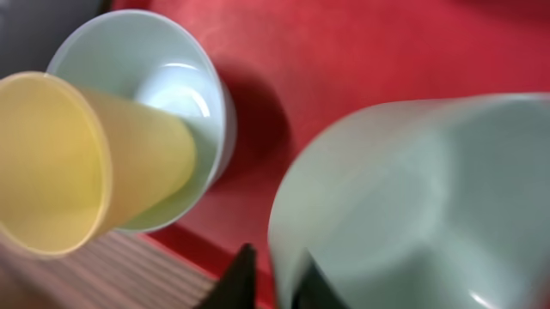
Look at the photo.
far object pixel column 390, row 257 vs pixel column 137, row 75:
Pixel column 137, row 75.
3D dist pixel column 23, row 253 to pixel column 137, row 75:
0.19 meters.
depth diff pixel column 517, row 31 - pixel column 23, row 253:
-0.09 meters.
